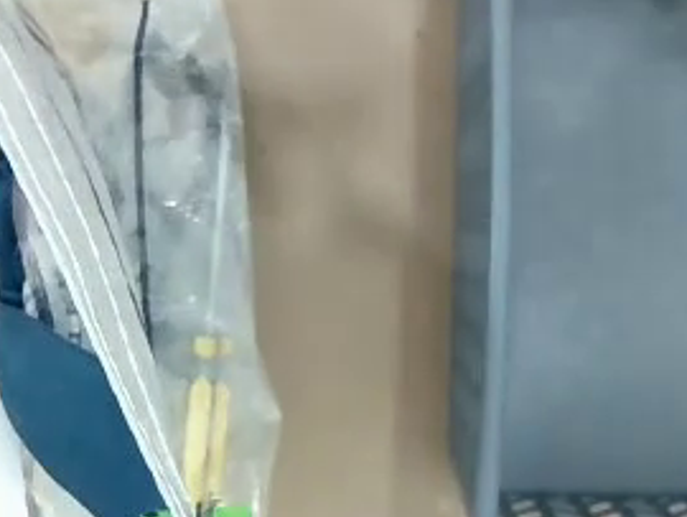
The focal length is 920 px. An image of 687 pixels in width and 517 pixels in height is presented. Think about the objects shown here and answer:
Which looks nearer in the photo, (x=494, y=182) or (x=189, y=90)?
(x=494, y=182)

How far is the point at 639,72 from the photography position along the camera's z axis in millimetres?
360

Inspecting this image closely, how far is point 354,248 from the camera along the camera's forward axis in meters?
0.359

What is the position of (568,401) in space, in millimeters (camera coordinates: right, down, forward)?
(92, 56, 364)

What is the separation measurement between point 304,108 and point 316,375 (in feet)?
0.343

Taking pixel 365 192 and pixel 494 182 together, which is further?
pixel 365 192

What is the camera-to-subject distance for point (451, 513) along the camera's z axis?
14.34 inches

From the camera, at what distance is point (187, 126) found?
32.4 cm

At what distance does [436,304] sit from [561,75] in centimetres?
10.5

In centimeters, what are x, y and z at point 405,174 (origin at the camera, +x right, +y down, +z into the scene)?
(2.5, -3.3, 35.8)

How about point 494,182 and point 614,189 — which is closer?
point 494,182

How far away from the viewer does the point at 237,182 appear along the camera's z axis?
1.117 feet

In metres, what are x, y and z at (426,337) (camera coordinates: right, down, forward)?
(0.033, 0.031, 0.361)

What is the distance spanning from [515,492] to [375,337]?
0.086 m

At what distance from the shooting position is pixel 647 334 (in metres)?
0.364

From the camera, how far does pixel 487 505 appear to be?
0.764 ft

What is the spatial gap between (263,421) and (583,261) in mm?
143

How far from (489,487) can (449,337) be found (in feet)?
0.433

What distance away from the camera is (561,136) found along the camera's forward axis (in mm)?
360

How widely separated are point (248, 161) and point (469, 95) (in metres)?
0.090

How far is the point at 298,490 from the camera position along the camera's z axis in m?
0.362
